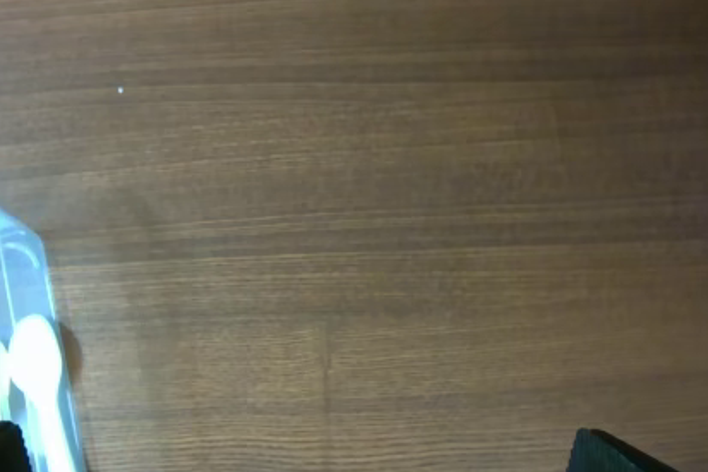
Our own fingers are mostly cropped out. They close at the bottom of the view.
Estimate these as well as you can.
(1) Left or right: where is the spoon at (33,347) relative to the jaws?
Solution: Left for the spoon at (33,347).
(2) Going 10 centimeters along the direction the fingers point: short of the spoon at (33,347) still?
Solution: yes
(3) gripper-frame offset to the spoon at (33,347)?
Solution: Move 16.4 centimeters to the left, 12.7 centimeters down and 21.3 centimeters forward.
